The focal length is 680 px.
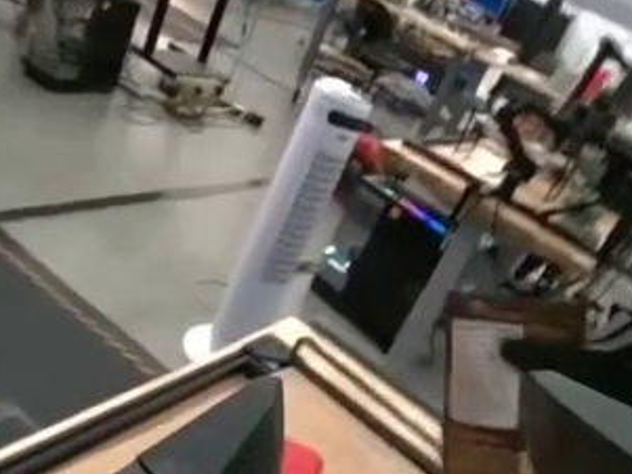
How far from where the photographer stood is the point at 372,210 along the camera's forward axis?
106.04 inches

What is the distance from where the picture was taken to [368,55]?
512.1 cm

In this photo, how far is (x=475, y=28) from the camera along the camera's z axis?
4.918 meters

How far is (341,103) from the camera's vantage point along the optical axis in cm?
186.7

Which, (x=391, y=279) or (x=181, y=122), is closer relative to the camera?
(x=391, y=279)

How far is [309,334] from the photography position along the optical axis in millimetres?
967

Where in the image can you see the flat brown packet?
(486, 397)

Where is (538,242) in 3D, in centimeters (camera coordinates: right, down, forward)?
(70.5, 1.8, 212.6)

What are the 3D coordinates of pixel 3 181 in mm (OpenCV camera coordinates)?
(-1214, -212, 2717)

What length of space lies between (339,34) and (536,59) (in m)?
1.506

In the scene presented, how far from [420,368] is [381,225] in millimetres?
577

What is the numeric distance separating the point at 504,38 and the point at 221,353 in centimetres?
455.7

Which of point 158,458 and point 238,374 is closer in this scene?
point 158,458

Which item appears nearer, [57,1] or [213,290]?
[213,290]

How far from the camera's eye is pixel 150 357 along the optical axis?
6.913ft

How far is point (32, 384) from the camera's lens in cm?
179.1

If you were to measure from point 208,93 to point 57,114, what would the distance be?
1.323 metres

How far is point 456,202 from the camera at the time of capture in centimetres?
224.8
